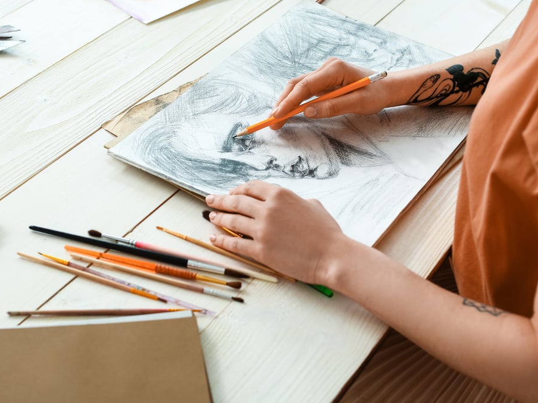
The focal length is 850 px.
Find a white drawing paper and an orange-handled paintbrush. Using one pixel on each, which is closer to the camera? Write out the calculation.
White drawing paper: at (305, 145), depth ≈ 87.7 cm
Orange-handled paintbrush: at (152, 267), depth ≈ 76.7 cm
Compare the depths: 76.7 < 87.7
Closer to the camera: orange-handled paintbrush
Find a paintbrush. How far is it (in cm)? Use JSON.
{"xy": [143, 254], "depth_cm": 77.5}
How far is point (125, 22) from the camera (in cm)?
103.9
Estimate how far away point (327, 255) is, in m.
0.759
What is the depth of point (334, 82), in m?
0.910
